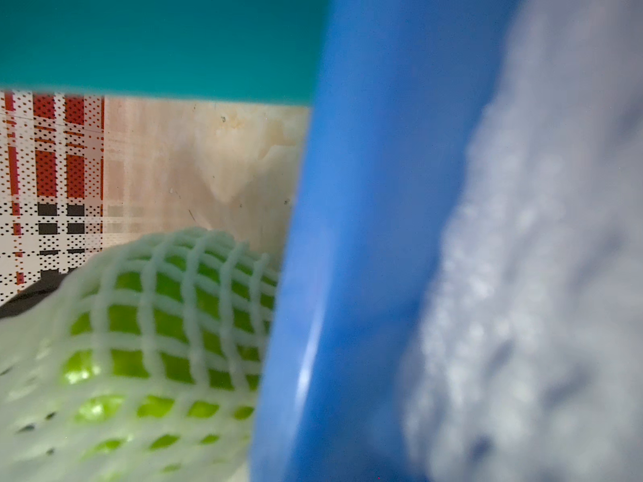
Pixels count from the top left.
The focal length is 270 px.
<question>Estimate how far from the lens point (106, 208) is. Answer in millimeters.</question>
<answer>440</answer>
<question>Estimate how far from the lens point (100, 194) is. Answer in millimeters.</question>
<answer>516</answer>
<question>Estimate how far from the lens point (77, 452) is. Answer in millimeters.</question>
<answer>67</answer>
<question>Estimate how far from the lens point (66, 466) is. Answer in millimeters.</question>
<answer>67</answer>
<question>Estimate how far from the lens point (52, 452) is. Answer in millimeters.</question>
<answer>66</answer>
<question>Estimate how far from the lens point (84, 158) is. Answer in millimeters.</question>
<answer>487</answer>
